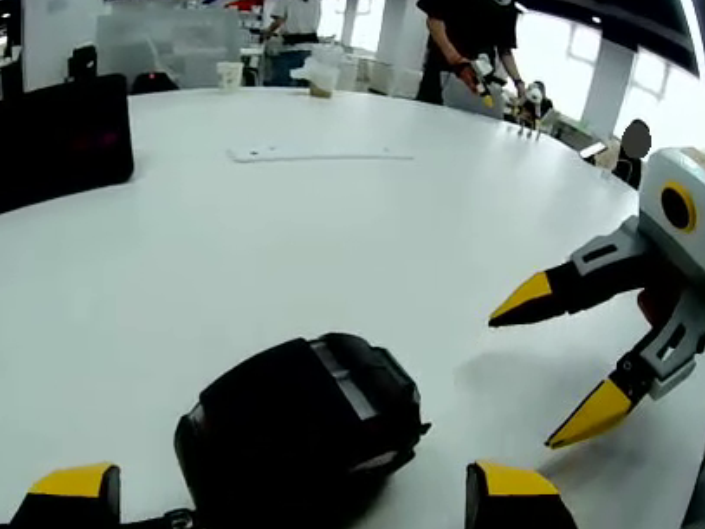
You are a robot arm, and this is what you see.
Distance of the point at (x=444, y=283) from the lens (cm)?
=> Roughly 30.7 centimeters from the viewpoint.
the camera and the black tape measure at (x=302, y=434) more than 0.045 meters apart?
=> yes
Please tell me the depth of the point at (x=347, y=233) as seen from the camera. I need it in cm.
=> I'd say 34.0 centimeters.
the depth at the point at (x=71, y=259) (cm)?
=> Around 23.6 centimeters.
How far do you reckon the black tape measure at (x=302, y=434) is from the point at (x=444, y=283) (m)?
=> They're about 0.239 meters apart.
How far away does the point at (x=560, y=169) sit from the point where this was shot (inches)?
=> Close to 38.1 inches.
